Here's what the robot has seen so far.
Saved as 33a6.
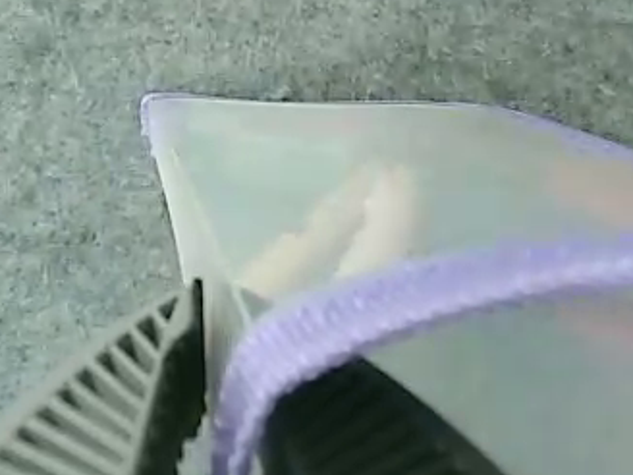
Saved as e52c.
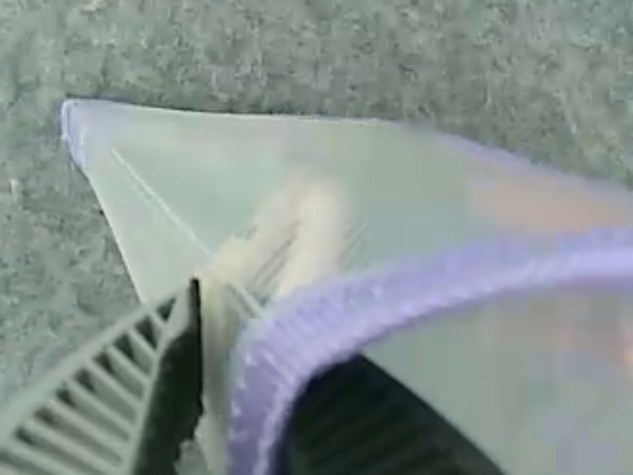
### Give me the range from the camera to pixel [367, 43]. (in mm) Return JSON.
{"value_mm": 286}

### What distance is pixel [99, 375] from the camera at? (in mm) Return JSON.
{"value_mm": 112}

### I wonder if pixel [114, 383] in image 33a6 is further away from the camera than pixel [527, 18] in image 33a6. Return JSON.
{"value": false}

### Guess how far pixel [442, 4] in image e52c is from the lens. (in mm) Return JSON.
{"value_mm": 295}

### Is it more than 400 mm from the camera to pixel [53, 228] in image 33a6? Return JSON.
{"value": false}

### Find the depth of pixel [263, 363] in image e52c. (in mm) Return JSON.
{"value_mm": 108}

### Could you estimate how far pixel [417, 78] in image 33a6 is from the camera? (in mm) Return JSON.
{"value_mm": 270}

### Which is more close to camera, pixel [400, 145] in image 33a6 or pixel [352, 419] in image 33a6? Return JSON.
{"value": "pixel [352, 419] in image 33a6"}

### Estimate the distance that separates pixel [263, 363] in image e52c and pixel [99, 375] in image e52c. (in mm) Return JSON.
{"value_mm": 21}

